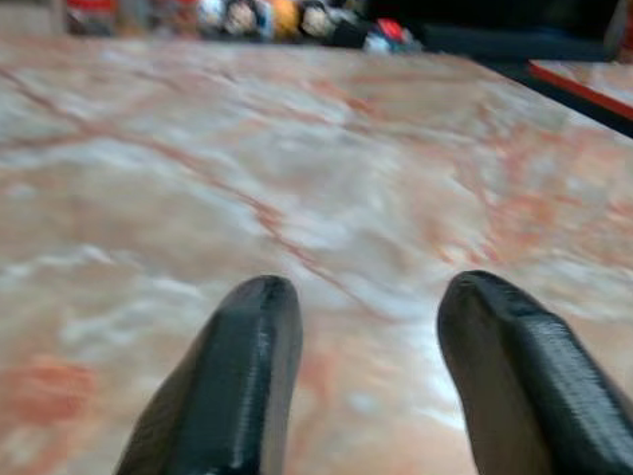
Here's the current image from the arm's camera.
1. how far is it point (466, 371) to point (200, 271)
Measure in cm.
About 26 cm, straight-line.
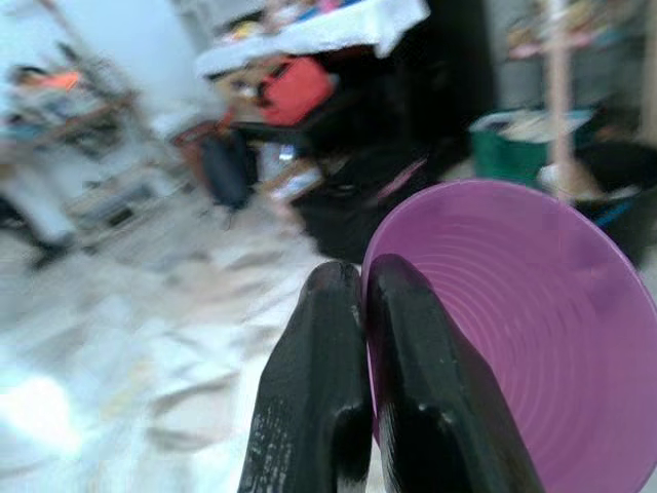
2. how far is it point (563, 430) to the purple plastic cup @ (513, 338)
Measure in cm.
About 3 cm, straight-line.
